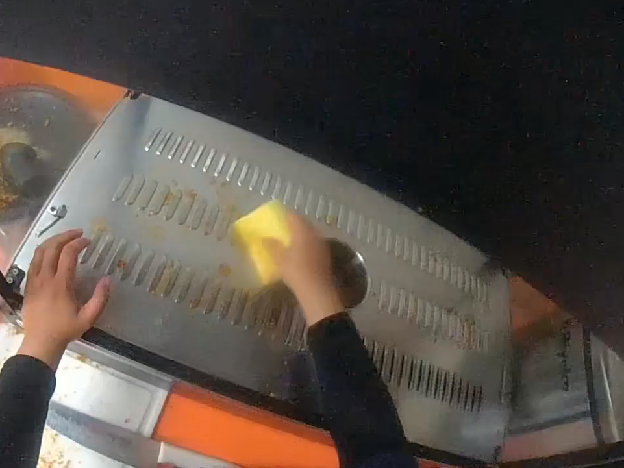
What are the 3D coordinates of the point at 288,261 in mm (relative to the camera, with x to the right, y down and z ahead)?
(-31, 37, 528)

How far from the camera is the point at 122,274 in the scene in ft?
1.56

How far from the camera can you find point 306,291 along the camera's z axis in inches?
20.26

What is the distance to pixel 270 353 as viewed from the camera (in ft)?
1.68

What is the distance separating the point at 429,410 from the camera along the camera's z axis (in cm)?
58.4

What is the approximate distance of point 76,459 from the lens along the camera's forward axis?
0.42m

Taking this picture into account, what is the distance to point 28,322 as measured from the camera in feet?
1.14

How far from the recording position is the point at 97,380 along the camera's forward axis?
0.49 meters

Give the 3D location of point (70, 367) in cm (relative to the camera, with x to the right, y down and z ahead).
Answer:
(-34.5, 19.6, 48.1)

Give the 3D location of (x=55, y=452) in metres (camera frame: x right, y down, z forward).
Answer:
(-0.337, 0.306, 0.406)

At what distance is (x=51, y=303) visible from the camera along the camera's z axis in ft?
1.17

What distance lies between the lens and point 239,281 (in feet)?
1.79
